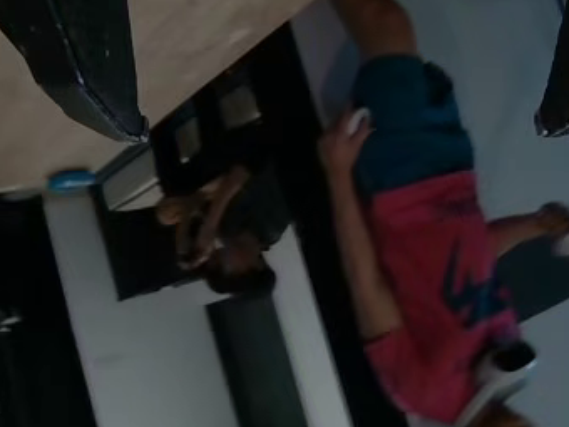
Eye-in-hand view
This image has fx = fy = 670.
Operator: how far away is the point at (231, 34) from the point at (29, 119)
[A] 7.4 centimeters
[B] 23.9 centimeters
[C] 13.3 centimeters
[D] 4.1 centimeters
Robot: [B] 23.9 centimeters
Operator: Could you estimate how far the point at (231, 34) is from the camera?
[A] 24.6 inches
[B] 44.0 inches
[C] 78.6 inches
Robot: [A] 24.6 inches
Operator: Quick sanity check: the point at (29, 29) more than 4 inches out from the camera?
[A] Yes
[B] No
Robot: [B] No
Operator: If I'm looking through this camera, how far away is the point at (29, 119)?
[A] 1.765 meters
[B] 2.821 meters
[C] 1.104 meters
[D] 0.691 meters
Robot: [D] 0.691 meters
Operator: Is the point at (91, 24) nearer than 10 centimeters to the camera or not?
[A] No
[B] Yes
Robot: [B] Yes
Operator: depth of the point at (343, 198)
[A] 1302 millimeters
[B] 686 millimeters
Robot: [A] 1302 millimeters
